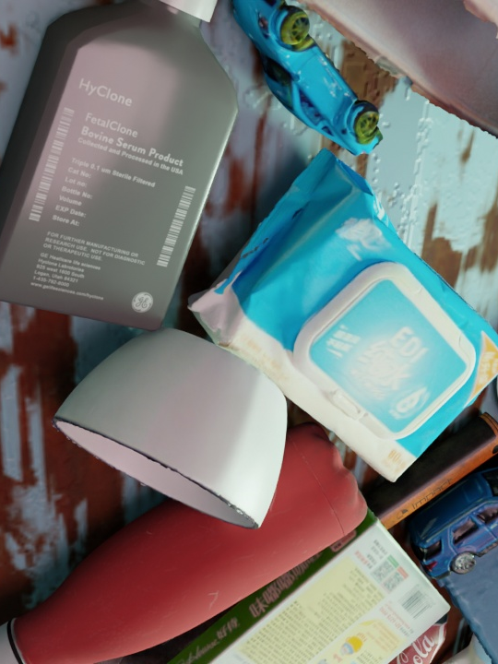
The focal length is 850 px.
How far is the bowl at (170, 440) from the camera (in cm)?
43.3
